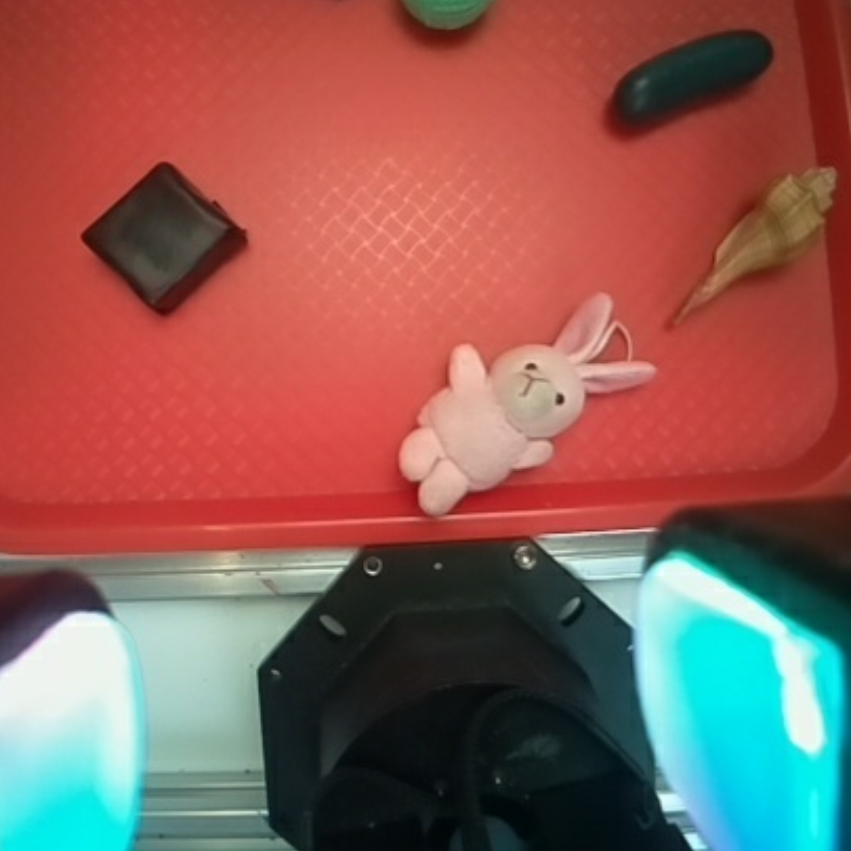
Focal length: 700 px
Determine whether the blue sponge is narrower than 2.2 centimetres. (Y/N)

Can't see any blue sponge

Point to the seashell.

(761,238)

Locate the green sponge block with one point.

No green sponge block in this image

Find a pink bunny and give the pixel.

(509,408)

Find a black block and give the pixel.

(162,234)

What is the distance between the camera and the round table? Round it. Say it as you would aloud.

Not visible

